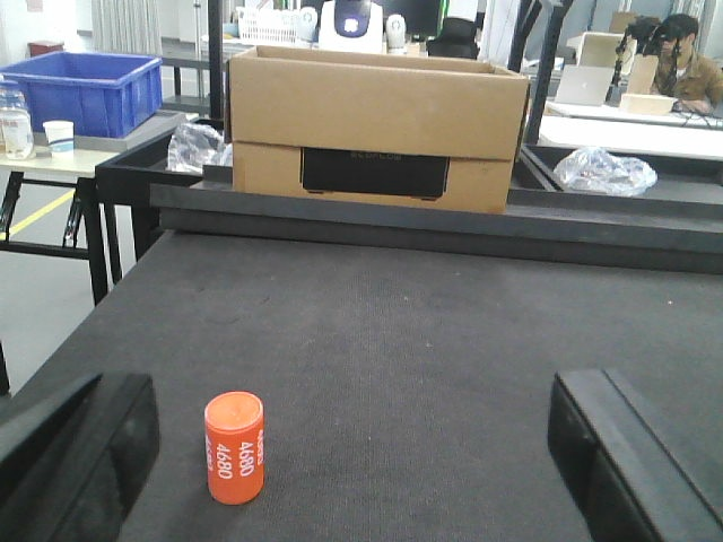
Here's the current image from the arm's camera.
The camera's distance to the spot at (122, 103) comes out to 1.463 m.
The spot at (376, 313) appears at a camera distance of 0.751 m.
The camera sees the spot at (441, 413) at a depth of 0.578 m.
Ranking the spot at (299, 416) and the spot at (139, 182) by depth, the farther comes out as the spot at (139, 182).
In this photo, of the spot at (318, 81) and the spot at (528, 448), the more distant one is the spot at (318, 81).
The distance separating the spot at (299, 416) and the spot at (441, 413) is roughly 0.145 m.
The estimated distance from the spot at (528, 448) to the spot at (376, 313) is 0.270 m.
